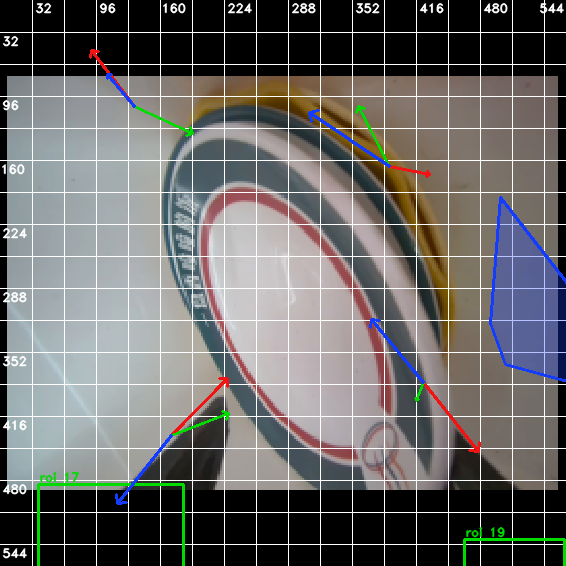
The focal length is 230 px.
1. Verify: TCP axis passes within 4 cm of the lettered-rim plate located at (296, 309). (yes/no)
Yes
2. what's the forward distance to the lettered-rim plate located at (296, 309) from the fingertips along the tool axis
Approx. 4.1 cm
